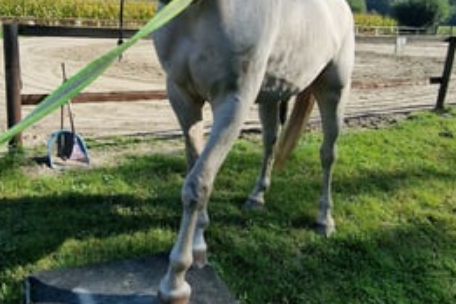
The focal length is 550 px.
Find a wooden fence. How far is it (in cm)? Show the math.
Position in the image: (149, 95)
Opposite edges: (6, 70), (453, 74)
Span in the image = √((453 − 6)² + (74 − 70)²) = 447 px
Physical span ≈ 342.4 cm
Depth = focal length × physical span ÷ span in the image = 550 × 342.4 ÷ 447 = 421.3 cm
